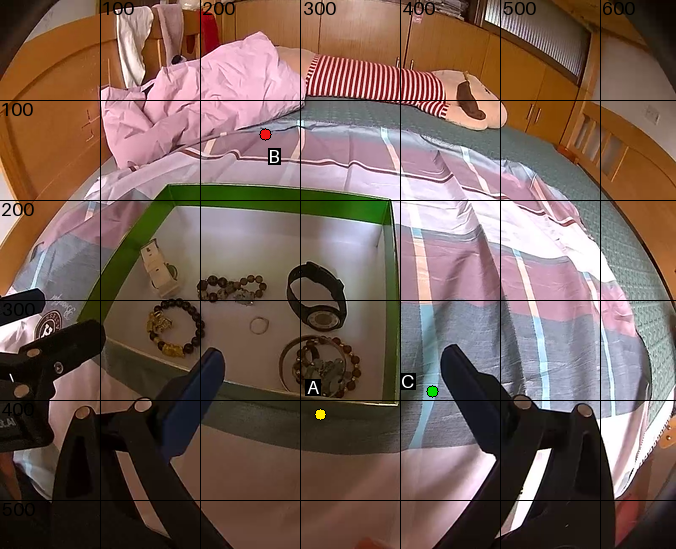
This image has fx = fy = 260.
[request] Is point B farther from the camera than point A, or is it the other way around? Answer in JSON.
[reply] {"estimate": "point B"}
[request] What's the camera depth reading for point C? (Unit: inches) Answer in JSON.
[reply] {"estimate_in": 8.3}
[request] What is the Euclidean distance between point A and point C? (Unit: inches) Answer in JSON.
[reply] {"estimate_in": 4.1}
